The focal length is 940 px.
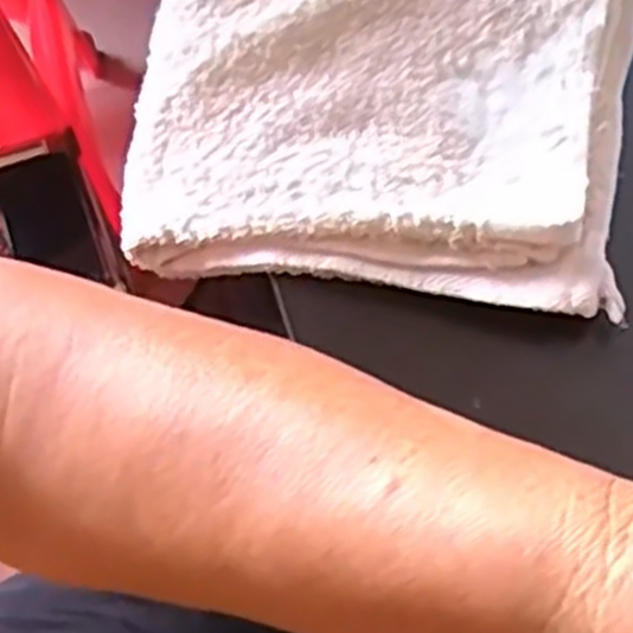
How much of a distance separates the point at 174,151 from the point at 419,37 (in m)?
0.10

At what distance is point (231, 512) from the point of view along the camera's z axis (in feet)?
0.76

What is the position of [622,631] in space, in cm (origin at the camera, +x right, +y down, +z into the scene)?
(6.0, 6.1, 18.1)

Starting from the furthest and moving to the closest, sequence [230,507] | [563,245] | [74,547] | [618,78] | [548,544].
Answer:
[618,78]
[563,245]
[74,547]
[230,507]
[548,544]

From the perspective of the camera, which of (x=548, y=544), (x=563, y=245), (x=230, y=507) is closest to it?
(x=548, y=544)

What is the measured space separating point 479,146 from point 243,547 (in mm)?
164

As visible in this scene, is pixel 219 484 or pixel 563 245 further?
pixel 563 245

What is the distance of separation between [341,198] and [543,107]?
0.08 metres

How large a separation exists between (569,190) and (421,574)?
5.87 inches

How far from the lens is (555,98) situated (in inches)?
12.91

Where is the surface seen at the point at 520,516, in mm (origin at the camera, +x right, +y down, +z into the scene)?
(43, 42, 199)

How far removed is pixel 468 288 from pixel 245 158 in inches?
3.51

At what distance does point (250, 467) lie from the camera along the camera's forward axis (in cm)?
23.1

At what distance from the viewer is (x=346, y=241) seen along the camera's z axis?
30.7 cm

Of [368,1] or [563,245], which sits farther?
[368,1]

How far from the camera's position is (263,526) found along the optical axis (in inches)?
8.95

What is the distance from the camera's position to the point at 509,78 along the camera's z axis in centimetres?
33.5

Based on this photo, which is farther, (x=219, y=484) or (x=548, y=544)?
(x=219, y=484)

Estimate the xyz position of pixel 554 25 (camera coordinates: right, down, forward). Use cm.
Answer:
(8.7, -10.7, 34.0)

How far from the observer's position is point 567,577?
0.620 ft

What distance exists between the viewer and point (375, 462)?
0.718 feet

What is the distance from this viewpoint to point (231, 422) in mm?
237
